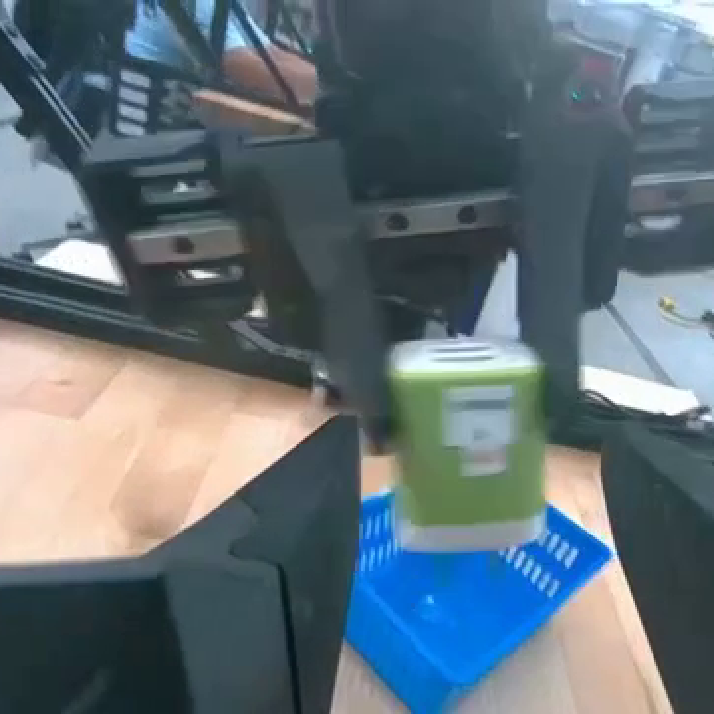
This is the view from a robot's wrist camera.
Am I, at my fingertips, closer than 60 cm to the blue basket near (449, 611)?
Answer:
yes
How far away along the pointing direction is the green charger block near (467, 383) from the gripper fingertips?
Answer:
2.1 cm
